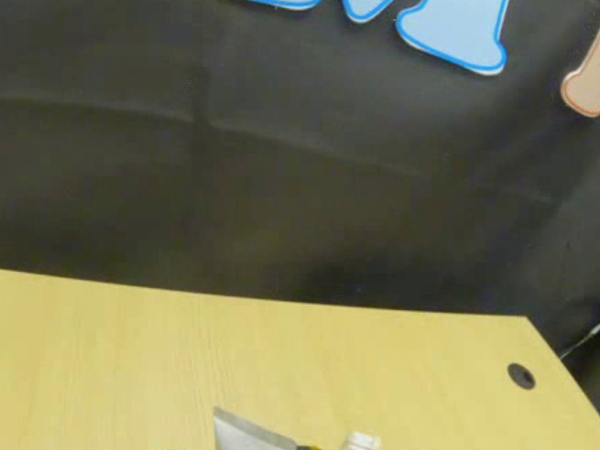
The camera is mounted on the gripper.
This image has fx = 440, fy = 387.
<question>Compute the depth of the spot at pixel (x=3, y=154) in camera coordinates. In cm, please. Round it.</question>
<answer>48 centimeters</answer>
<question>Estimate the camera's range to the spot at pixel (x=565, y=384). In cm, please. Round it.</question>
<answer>60 centimeters</answer>
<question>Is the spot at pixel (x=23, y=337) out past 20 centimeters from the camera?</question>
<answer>yes</answer>
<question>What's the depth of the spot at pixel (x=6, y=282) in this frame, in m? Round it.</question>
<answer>0.42 meters</answer>
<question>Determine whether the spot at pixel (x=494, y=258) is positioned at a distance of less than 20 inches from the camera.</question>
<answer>no</answer>
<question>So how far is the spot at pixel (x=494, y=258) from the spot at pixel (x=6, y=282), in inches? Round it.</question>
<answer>32 inches</answer>
